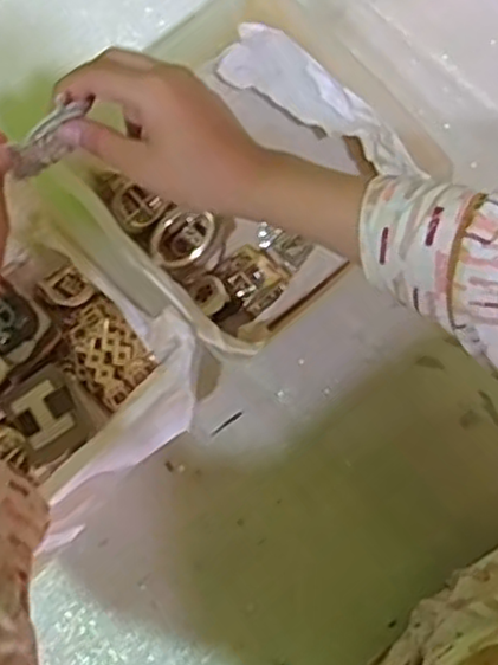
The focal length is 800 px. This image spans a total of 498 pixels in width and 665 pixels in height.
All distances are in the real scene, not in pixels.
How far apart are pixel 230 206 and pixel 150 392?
0.416 ft

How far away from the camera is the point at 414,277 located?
0.38 m

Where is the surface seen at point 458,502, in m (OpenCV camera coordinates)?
(0.136, 0.108, 0.538)

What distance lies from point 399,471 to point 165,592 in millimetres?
169

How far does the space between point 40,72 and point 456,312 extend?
365mm

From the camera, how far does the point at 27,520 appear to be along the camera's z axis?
0.37 meters

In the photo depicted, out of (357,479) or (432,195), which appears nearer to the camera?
(432,195)

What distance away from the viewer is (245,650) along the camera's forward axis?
525mm

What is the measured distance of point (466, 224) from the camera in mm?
367

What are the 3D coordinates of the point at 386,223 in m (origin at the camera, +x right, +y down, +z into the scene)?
(0.066, -0.053, 0.381)

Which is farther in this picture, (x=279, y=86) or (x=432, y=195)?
(x=279, y=86)

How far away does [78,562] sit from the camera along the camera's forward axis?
0.52 meters

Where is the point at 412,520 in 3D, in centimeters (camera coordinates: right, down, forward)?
(10.6, 11.9, 53.7)

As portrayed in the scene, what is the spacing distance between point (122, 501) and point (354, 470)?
0.499 ft

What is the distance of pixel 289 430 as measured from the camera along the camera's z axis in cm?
54.0

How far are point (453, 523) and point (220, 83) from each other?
0.34m

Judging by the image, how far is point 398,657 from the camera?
44.8 cm

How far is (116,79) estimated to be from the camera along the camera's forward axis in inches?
15.75

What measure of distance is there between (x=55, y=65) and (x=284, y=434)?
31.3 centimetres

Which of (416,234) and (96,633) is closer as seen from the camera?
(416,234)

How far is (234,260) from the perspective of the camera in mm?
551
